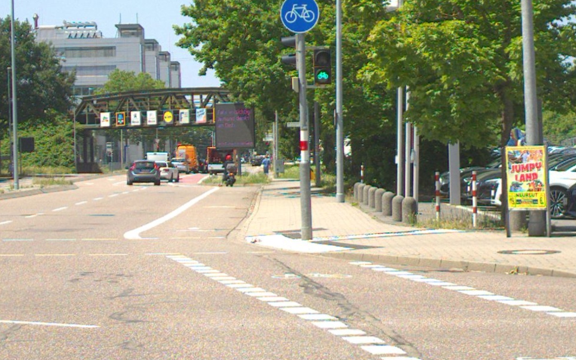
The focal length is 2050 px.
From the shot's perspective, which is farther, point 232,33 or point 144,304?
point 232,33

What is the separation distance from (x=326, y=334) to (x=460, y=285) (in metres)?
5.43

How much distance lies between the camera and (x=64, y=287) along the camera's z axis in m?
21.0

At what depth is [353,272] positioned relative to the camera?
22.9 metres

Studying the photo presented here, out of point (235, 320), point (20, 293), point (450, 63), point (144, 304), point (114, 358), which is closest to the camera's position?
point (114, 358)

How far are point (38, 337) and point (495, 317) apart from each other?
3802mm

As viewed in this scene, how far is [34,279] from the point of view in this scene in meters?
22.1

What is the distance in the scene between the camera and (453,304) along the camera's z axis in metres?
18.1

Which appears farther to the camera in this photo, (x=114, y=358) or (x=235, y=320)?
(x=235, y=320)

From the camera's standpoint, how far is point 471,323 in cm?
1601

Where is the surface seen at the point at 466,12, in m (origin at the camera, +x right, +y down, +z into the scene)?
(2.99, -2.79, 34.29)

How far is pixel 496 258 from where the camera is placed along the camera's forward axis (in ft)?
78.5

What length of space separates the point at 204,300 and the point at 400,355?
5402 millimetres

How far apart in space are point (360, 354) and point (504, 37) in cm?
1850

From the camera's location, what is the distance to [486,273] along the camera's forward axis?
22.9 meters

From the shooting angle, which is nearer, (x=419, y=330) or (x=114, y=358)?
(x=114, y=358)

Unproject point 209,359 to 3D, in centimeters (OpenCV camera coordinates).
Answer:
(-53, 119, 1376)

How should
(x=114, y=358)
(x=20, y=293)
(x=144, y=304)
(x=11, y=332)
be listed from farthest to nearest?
(x=20, y=293) > (x=144, y=304) > (x=11, y=332) > (x=114, y=358)

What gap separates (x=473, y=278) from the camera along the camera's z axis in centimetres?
2174

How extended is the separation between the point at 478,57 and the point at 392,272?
8274 millimetres

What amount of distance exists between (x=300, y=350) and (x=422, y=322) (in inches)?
85.5

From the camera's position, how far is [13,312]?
17647 millimetres

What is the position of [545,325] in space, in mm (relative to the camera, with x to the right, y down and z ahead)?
(1997, 1115, 15911)
